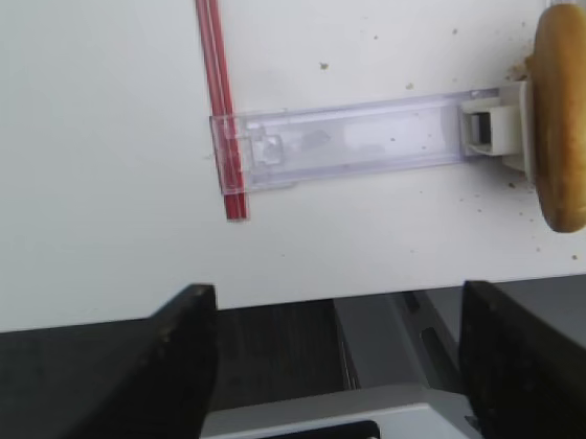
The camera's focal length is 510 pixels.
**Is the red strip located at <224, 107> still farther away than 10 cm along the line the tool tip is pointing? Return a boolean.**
true

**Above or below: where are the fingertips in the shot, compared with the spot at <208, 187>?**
The fingertips appear below the spot at <208, 187> in the shot.

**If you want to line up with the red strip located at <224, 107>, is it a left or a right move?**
It's left for the red strip located at <224, 107>.

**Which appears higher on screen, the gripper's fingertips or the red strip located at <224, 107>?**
In the photo, the red strip located at <224, 107> appears higher than the gripper's fingertips.

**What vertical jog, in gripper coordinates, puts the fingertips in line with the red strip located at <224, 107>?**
Move 2.1 cm up.

